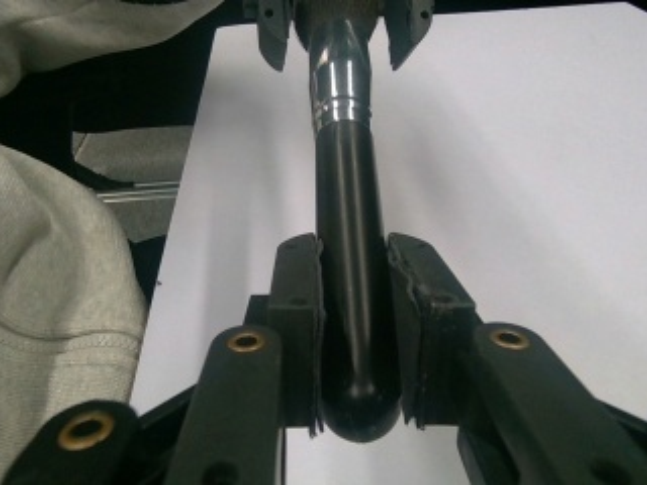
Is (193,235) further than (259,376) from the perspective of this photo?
Yes

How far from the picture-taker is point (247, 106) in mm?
366

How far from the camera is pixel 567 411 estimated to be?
5.5cm

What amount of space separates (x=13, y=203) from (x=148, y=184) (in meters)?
1.306

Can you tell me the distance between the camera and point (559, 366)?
0.064 meters

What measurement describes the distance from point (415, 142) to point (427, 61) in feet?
0.496

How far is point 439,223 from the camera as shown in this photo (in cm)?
25.3

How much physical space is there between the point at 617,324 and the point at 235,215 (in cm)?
20.3

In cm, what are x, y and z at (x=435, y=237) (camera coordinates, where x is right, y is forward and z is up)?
(6.2, 24.5, 0.3)

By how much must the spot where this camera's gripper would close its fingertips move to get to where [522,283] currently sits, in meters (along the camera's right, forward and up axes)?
(0.092, 0.106, -0.014)

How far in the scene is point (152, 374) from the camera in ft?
0.611

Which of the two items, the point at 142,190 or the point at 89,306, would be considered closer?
the point at 89,306

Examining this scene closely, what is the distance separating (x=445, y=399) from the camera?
0.077 metres

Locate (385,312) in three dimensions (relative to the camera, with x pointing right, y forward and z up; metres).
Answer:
(0.013, 0.090, -0.014)

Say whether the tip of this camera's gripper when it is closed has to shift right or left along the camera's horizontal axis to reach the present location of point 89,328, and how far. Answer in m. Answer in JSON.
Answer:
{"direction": "left", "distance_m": 0.129}

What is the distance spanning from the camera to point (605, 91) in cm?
36.9

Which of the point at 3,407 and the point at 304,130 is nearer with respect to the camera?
the point at 3,407

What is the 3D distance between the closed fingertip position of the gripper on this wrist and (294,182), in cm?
17.9

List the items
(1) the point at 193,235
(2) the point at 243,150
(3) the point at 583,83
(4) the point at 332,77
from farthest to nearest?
(3) the point at 583,83, (2) the point at 243,150, (1) the point at 193,235, (4) the point at 332,77

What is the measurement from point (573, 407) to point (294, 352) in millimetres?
41

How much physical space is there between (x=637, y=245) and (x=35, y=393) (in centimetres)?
31.4

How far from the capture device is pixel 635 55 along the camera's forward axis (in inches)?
16.64

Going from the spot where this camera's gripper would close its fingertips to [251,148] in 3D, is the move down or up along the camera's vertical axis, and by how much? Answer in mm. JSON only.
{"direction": "up", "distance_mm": 74}

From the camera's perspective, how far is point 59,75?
399 millimetres

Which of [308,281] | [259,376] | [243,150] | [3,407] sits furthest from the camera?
[243,150]

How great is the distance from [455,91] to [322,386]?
349 millimetres

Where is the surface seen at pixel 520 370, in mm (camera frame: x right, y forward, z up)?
(28, 62, -18)
